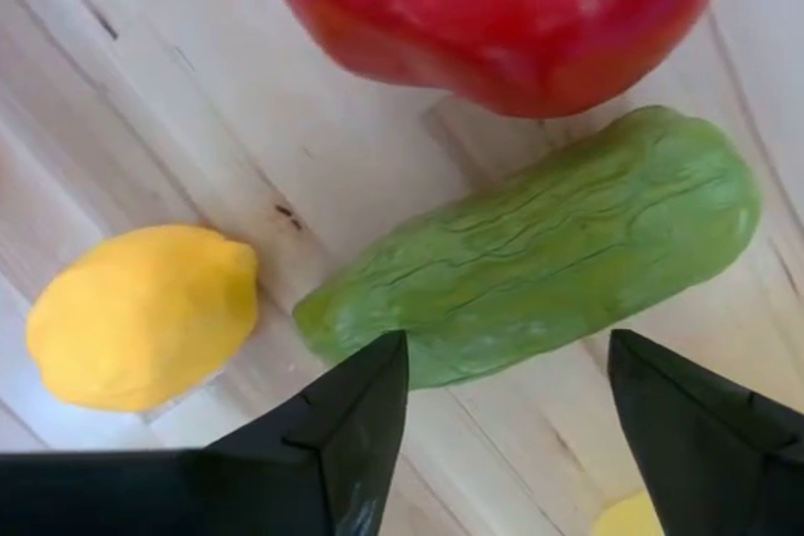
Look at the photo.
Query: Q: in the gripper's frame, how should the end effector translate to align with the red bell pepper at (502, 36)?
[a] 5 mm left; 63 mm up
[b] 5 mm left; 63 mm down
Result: a
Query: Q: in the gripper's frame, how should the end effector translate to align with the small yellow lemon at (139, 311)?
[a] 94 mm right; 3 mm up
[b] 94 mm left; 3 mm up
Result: b
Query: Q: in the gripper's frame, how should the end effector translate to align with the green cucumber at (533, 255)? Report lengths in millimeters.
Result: 6 mm right; 19 mm up
